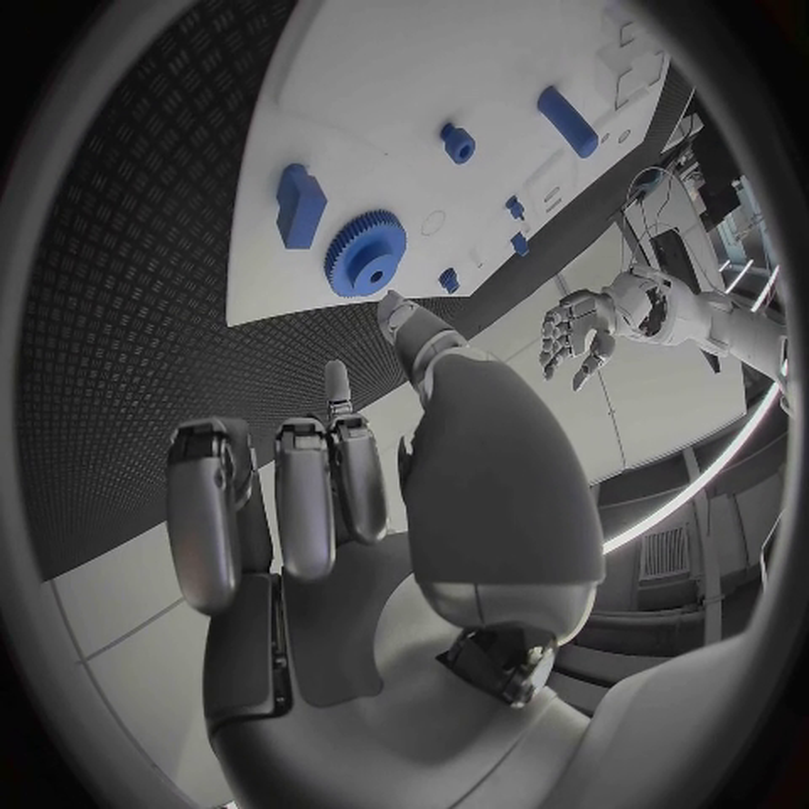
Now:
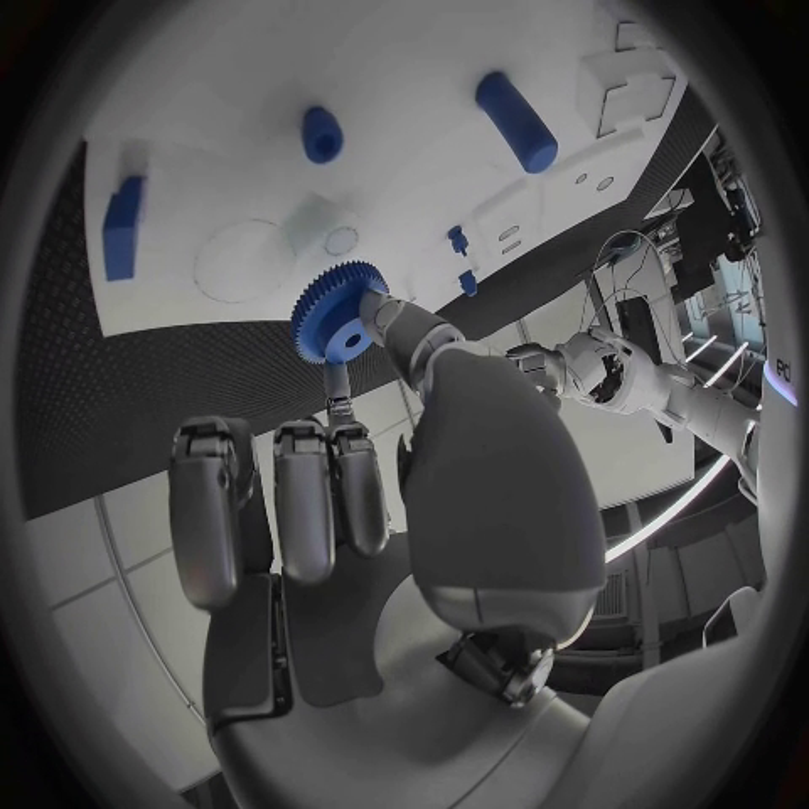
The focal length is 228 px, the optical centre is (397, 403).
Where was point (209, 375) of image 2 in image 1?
[305, 363]
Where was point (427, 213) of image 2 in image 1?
[493, 190]
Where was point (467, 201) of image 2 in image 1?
[521, 175]
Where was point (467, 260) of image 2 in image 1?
[522, 223]
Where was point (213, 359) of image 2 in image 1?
[312, 346]
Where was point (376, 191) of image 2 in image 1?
[462, 179]
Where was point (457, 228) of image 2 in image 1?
[513, 198]
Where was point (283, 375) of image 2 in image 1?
[362, 357]
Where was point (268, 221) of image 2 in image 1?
[387, 210]
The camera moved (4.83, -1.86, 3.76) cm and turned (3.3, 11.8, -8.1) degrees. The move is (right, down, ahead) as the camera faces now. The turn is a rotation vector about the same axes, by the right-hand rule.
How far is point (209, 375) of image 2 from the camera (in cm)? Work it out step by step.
Same point in image 1: (305, 363)
Lens distortion: too large to triangulate
Estimated depth ~ 20.0 cm
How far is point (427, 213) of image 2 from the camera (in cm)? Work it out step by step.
Same point in image 1: (493, 190)
Lens distortion: too large to triangulate
Estimated depth ~ 14.4 cm
